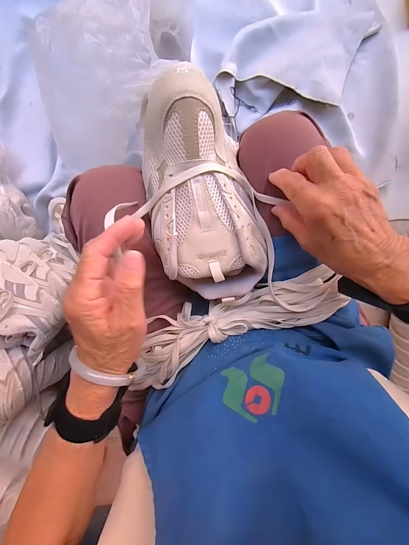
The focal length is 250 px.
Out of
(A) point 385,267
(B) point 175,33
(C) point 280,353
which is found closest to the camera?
(A) point 385,267

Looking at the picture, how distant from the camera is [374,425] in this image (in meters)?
0.18

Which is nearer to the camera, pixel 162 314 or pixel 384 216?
pixel 384 216

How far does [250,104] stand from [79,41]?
47.7 centimetres

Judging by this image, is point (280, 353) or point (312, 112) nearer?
point (280, 353)

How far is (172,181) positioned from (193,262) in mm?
83

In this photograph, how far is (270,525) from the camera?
159mm

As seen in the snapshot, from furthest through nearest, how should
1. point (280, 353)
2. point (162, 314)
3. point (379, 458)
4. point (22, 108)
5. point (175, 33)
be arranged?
point (22, 108)
point (175, 33)
point (162, 314)
point (280, 353)
point (379, 458)

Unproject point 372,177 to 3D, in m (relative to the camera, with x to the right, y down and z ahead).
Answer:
(0.475, -0.268, 0.708)

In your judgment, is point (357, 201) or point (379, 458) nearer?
point (379, 458)

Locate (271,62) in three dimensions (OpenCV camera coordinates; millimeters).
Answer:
(167, -520, 622)

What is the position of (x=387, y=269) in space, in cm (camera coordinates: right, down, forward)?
(15.6, -0.2, 21.3)

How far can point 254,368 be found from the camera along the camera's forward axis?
0.26m

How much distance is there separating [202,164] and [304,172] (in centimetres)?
9.7

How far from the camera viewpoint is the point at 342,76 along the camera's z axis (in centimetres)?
67.7

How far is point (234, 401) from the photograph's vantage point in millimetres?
251

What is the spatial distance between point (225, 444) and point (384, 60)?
1002 millimetres

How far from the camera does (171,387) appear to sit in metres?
0.32

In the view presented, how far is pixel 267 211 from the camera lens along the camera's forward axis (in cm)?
29.2

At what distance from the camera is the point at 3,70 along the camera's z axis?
638mm

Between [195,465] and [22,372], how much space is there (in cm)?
43.4

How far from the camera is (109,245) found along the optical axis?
19.5cm

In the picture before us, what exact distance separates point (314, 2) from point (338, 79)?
224mm
